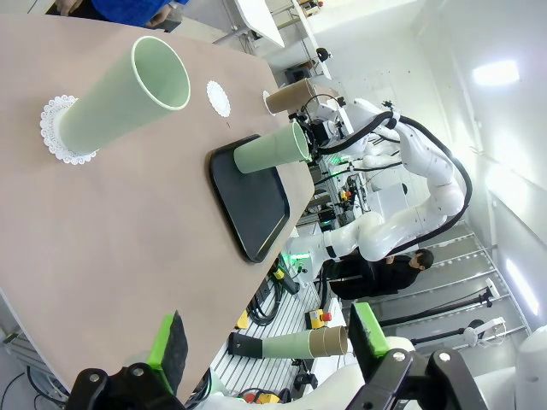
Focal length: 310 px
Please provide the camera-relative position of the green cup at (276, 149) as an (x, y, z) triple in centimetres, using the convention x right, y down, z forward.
(2.0, -13.6, 66.3)
